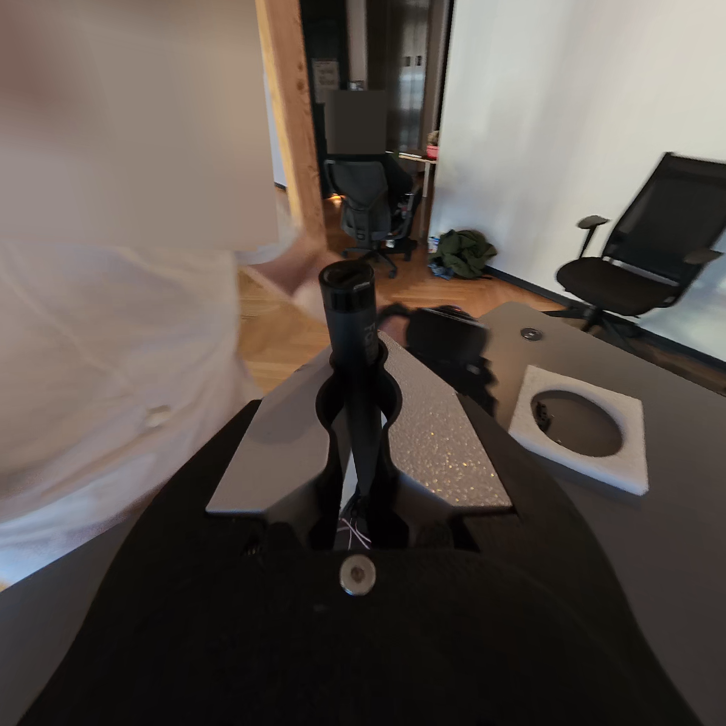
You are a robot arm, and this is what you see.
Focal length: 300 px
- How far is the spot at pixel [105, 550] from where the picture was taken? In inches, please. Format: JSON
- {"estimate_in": 10.0}
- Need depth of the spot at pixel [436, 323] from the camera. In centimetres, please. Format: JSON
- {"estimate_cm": 16.7}
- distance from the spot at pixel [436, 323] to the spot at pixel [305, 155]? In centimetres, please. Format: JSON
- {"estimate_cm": 224.8}
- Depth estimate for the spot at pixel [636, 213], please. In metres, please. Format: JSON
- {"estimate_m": 1.782}
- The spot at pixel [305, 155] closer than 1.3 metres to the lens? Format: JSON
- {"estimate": false}
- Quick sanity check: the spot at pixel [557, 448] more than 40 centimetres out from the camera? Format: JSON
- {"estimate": false}
